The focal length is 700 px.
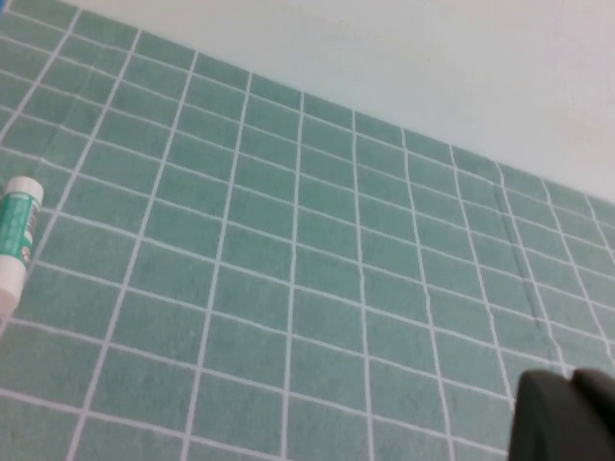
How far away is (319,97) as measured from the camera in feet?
2.005

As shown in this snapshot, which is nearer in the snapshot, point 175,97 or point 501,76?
point 175,97

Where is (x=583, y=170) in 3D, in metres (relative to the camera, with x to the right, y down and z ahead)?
(0.259, -0.057, 0.673)

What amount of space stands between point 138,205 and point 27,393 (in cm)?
14.7

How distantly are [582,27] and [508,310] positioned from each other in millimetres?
252

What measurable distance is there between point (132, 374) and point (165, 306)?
49 millimetres

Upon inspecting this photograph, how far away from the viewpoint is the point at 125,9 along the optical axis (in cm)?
56.7

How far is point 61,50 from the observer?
0.508 metres

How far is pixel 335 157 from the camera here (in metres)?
0.554

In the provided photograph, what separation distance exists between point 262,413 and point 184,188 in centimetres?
16.6

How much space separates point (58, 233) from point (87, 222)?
20 mm

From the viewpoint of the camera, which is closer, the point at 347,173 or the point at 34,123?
the point at 34,123

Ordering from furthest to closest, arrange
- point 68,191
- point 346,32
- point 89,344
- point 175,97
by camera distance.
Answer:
point 346,32 > point 175,97 > point 68,191 > point 89,344

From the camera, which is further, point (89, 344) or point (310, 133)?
point (310, 133)

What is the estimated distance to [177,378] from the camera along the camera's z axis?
344 mm

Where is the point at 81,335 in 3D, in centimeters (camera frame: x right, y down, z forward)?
(-11.0, 5.2, 33.9)

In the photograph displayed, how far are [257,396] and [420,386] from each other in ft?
0.346

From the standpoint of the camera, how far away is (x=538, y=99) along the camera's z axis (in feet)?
2.050

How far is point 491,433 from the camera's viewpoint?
408mm

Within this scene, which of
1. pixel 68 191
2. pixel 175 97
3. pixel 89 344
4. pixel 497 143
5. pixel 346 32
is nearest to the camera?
pixel 89 344

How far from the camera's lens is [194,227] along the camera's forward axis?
0.428 metres

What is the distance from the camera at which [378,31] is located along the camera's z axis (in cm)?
58.2

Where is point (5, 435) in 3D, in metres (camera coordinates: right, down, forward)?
(-0.126, 0.086, 0.290)
